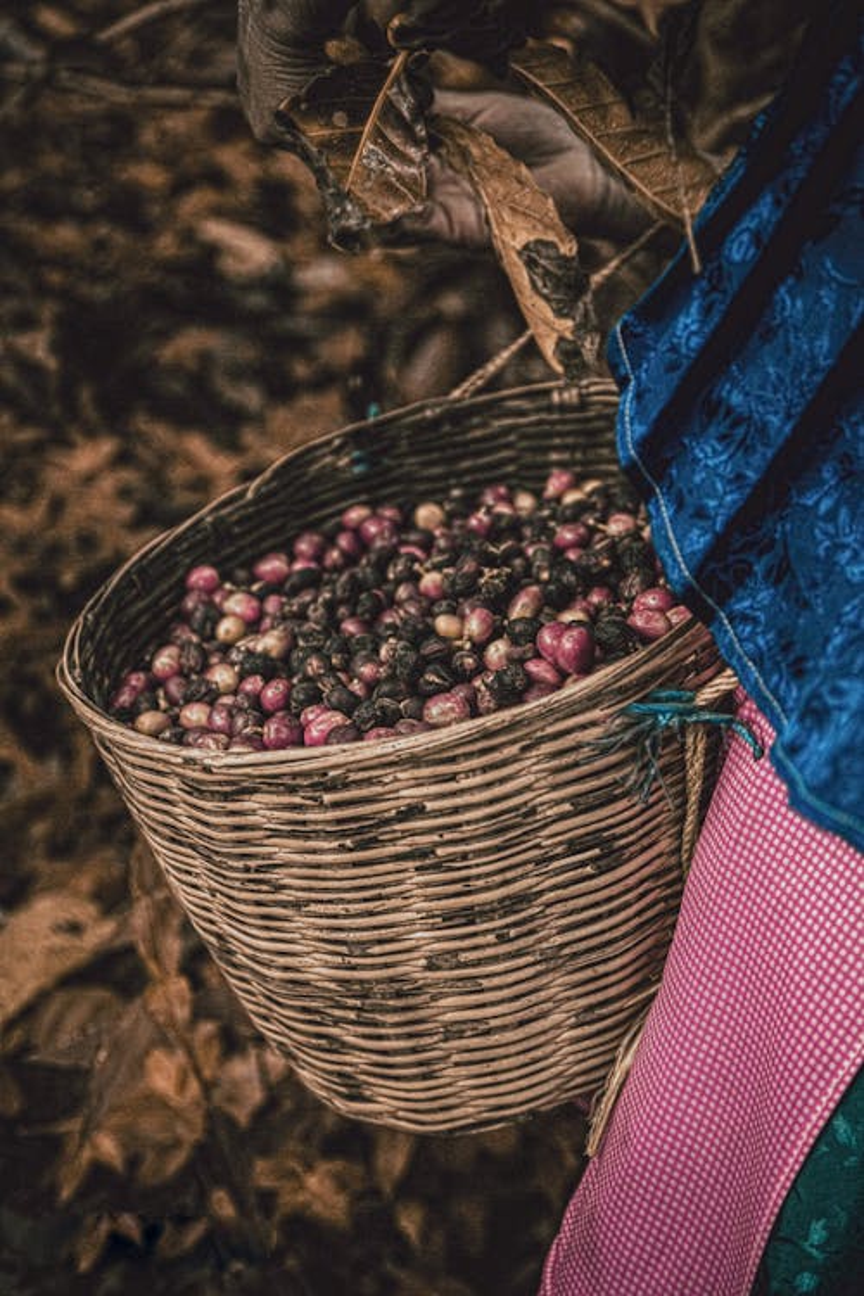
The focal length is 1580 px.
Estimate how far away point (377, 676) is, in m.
0.84
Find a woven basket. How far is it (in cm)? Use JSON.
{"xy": [417, 837], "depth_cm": 69.7}
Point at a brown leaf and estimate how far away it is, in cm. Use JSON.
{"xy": [529, 246], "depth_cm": 78.9}
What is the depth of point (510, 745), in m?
0.68
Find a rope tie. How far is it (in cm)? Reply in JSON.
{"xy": [697, 750], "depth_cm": 72.8}
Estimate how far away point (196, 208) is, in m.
1.08
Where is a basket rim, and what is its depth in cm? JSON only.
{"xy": [377, 747], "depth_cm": 67.0}
